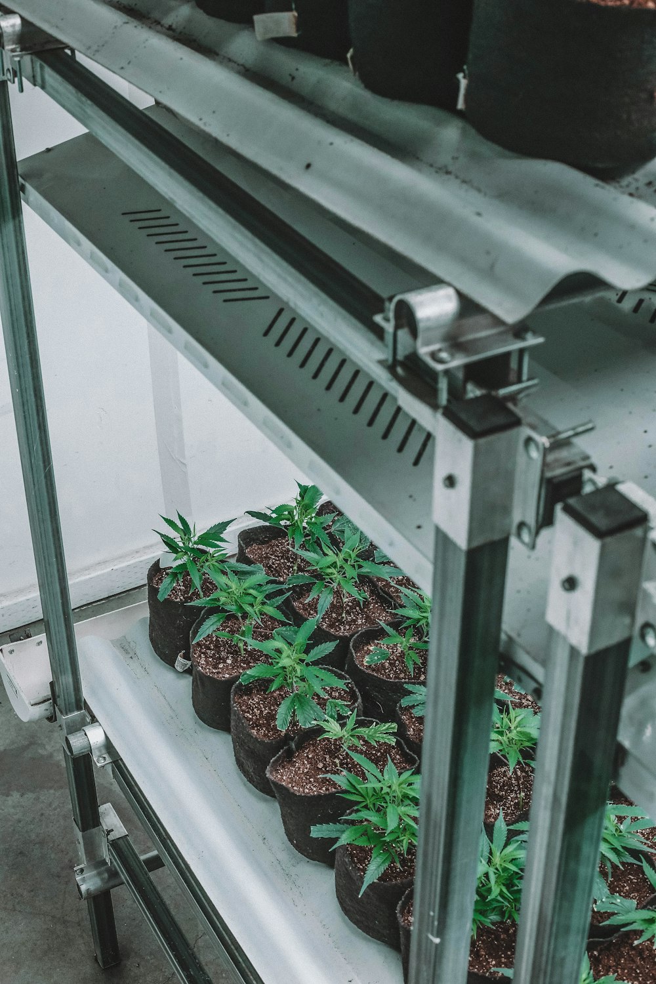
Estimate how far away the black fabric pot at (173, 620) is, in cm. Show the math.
Endpoints: (158, 560), (162, 661)
True size ≈ 17.9 cm
Apparent size = √((162 − 158)² + (661 − 560)²) = 101 px
Focal length ≈ 990 px
Distance from the camera = focal length × true size / apparent size = 990 × 17.9 / 101 = 175.5 cm
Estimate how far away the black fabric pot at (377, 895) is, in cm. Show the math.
Endpoints: (339, 847), (398, 950)
True size ≈ 15.5 cm
Apparent size = √((398 − 339)² + (950 − 847)²) = 119 px
Distance from the camera = focal length × true size / apparent size = 990 × 15.5 / 119 = 128.9 cm
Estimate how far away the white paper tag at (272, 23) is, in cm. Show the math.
Endpoints: (253, 28), (297, 23)
True size ≈ 4.2 cm
Apparent size = √((297 − 253)² + (28 − 23)²) = 44 px
Distance from the camera = focal length × true size / apparent size = 990 × 4.2 / 44 = 94.5 cm
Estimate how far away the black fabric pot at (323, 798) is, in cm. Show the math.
Endpoints: (398, 737), (302, 855)
True size ≈ 21.4 cm
Apparent size = √((398 − 302)² + (855 − 737)²) = 152 px
Distance from the camera = focal length × true size / apparent size = 990 × 21.4 / 152 = 139.4 cm
